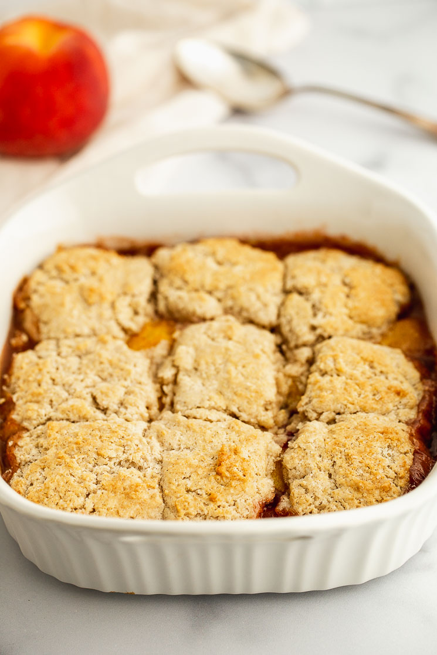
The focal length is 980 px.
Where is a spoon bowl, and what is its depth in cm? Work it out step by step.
Position in the image: (229, 74)
Endpoints: (174, 50), (280, 97)
Span in pixels = sqrt((280 - 174)**2 + (97 - 50)**2) = 116 px
Actual span ~ 7.5 cm
Distance from the camera = focal length * actual span / span in pixels = 980 * 7.5 / 116 = 63.4 cm
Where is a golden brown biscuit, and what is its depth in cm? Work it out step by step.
Position in the image: (91, 468)
Endpoints: (15, 458), (159, 477)
Span in pixels = sqrt((159 - 15)**2 + (477 - 458)**2) = 145 px
Actual span ~ 6.0 cm
Distance from the camera = focal length * actual span / span in pixels = 980 * 6.0 / 145 = 40.6 cm
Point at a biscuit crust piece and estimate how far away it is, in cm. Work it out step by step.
Position in the image: (81, 382)
Endpoints: (6, 384), (153, 382)
Span in pixels = sqrt((153 - 6)**2 + (384 - 382)**2) = 147 px
Actual span ~ 6.5 cm
Distance from the camera = focal length * actual span / span in pixels = 980 * 6.5 / 147 = 43.3 cm
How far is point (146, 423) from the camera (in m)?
0.43
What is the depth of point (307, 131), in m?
0.63
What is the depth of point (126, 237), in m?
0.51
